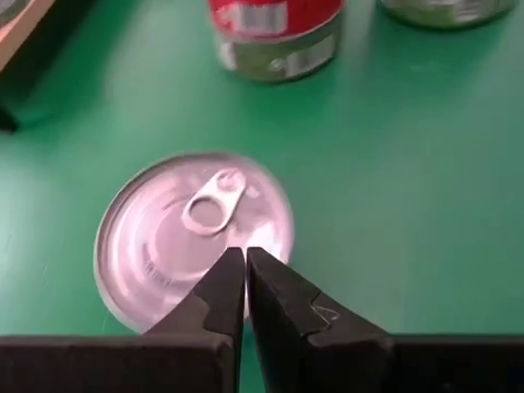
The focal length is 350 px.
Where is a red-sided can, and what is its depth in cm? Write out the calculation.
Location: (249, 20)
Opposite edges: (213, 19), (330, 19)
Size in pixels = 330 - 213 = 117 px
Actual size: about 6.5 cm
Depth = focal length * actual size / size in pixels = 350 * 6.5 / 117 = 19.4 cm
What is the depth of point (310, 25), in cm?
18.8
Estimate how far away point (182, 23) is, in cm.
27.6
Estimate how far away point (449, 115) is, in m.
0.187
